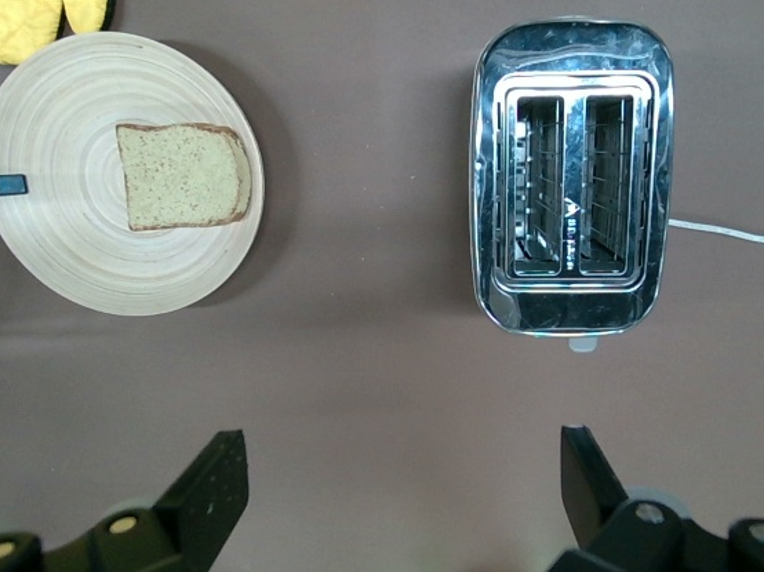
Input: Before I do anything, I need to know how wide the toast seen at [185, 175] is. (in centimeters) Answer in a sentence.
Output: The true width of the toast seen at [185, 175] is 13.8 cm.
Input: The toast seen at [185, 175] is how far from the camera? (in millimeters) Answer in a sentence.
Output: The toast seen at [185, 175] is at a depth of 574 mm.
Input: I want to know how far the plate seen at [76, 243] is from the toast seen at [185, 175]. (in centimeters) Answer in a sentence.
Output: The straight-line distance between the plate seen at [76, 243] and the toast seen at [185, 175] is 16.3 cm.
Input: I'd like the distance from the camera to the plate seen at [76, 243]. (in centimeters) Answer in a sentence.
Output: The plate seen at [76, 243] appears at a camera distance of 60.6 cm.
